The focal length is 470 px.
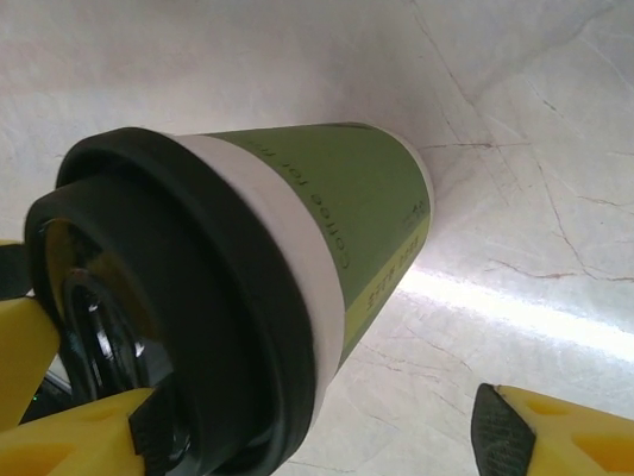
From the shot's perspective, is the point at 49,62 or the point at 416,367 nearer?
the point at 416,367

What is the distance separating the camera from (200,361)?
82 millimetres

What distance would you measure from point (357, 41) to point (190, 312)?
0.139 meters

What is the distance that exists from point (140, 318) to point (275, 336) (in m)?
0.025

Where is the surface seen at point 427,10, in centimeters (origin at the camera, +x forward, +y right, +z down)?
(16.4, 3.9, -8.1)

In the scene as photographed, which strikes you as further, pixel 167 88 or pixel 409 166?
pixel 167 88

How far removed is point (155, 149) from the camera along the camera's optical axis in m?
0.091

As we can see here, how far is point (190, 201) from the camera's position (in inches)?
3.35

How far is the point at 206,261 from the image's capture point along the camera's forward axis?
0.282 feet

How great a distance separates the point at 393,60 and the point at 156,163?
11.9 cm

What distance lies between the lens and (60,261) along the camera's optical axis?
0.358ft

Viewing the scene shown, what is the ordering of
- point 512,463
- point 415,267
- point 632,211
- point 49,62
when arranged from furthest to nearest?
point 49,62 > point 415,267 > point 632,211 > point 512,463

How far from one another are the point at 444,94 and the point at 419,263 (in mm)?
70

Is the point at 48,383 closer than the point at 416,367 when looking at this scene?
No

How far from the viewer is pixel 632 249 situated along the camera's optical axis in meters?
0.155

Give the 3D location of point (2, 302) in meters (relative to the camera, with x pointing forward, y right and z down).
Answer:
(0.115, -0.078, 0.016)

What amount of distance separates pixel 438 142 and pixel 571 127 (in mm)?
45

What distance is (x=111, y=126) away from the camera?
279 millimetres

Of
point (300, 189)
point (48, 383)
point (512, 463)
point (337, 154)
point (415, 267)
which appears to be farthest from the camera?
point (48, 383)

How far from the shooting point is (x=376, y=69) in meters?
0.181

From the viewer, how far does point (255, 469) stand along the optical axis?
10.1 centimetres

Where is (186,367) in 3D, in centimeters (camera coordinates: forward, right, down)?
(8.1, -2.3, 2.2)
